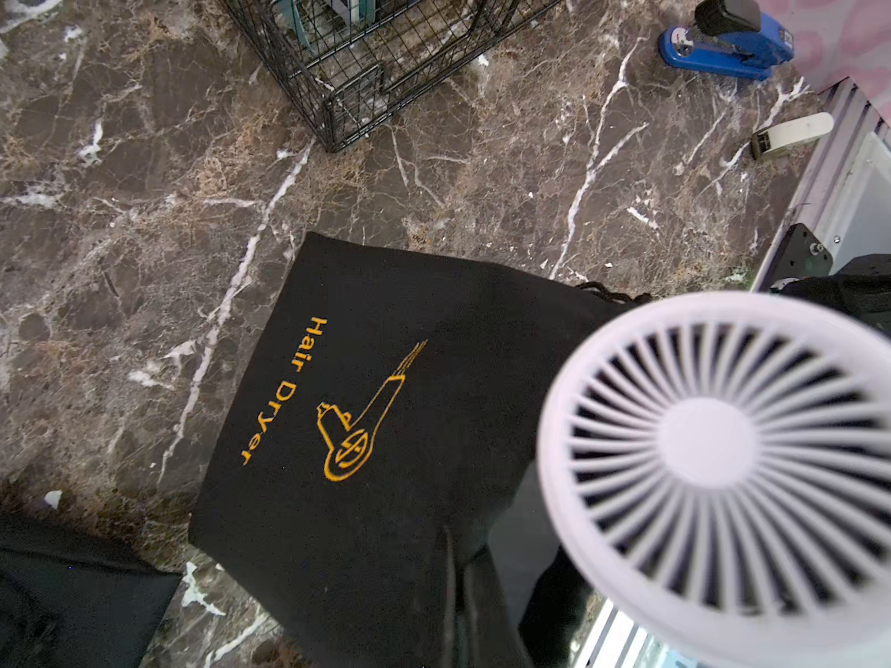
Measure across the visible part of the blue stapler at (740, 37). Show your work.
Actual span ≈ 13.3 cm
Edge pixels: (670, 28), (793, 45)
Apparent span = √((793 − 670)² + (45 − 28)²) = 124 px
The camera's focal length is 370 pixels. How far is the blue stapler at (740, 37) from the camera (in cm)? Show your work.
Depth = focal length × actual span ÷ apparent span = 370 × 13.3 ÷ 124 = 39.7 cm
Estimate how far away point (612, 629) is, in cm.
35.2
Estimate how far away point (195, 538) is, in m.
0.228
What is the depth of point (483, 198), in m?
0.332
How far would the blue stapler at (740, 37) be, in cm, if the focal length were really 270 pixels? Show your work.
Depth = focal length × actual span ÷ apparent span = 270 × 13.3 ÷ 124 = 29.0 cm
